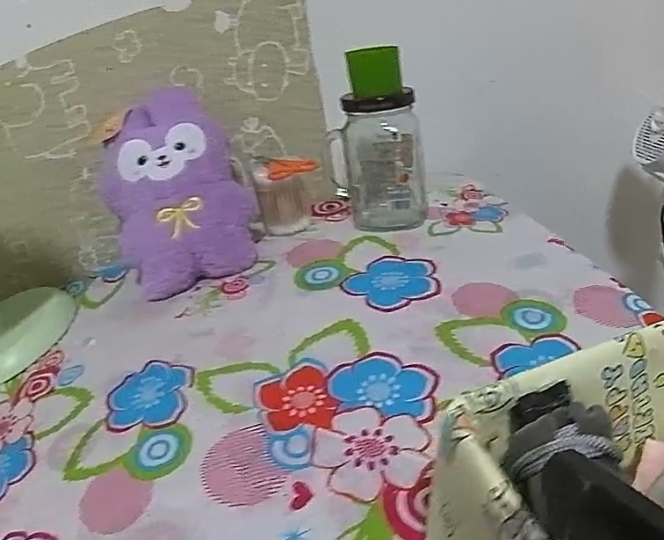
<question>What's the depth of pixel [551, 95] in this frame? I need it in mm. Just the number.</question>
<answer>694</answer>
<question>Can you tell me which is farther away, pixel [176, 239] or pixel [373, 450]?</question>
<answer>pixel [176, 239]</answer>
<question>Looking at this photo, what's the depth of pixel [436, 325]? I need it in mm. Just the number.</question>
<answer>396</answer>
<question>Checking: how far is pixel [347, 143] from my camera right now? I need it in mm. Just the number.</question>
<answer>536</answer>
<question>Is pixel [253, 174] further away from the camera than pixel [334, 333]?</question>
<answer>yes</answer>
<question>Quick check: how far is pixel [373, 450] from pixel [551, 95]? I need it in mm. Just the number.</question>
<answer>603</answer>
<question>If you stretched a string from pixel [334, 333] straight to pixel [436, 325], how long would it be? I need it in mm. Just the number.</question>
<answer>78</answer>
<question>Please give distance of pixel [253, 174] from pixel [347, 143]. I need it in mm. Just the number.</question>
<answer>112</answer>
